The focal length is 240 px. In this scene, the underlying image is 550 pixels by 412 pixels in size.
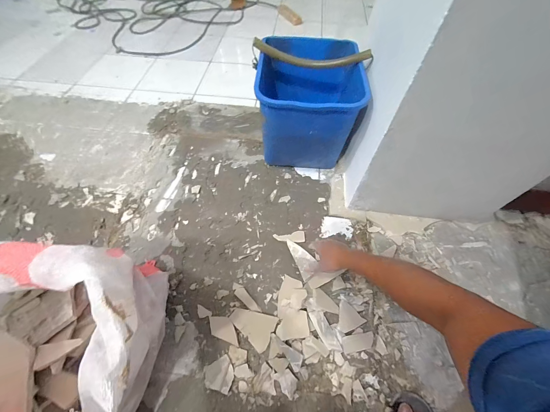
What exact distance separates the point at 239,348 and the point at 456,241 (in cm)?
71.8

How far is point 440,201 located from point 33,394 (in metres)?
1.10

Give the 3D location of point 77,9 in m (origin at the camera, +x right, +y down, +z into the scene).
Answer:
(-1.289, -1.285, 1.590)

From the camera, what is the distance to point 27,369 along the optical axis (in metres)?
0.37

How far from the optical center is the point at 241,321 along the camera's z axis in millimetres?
622

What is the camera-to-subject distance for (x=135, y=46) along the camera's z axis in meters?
1.42

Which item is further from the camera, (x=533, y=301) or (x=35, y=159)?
(x=35, y=159)

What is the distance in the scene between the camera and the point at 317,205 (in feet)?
2.70

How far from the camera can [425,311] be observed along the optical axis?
0.37 metres

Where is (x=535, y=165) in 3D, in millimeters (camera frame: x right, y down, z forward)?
(682, -106, 639)

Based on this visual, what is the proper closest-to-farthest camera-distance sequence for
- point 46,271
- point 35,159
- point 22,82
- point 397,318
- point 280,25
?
point 46,271 < point 397,318 < point 35,159 < point 22,82 < point 280,25

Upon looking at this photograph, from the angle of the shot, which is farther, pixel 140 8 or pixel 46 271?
pixel 140 8

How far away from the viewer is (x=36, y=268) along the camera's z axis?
11.39 inches

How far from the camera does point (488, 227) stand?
76.5 cm

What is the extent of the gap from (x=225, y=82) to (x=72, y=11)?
51.19 inches

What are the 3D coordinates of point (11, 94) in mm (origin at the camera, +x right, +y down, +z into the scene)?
(-1200, -510, 1107)

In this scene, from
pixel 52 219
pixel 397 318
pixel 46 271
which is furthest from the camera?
pixel 52 219

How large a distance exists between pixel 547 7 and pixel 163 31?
1759mm

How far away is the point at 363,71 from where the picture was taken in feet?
2.29

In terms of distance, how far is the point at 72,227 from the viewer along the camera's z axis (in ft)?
2.50

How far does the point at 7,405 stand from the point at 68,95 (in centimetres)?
124.4

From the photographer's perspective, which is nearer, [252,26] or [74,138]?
[74,138]

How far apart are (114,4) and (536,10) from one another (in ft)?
7.18
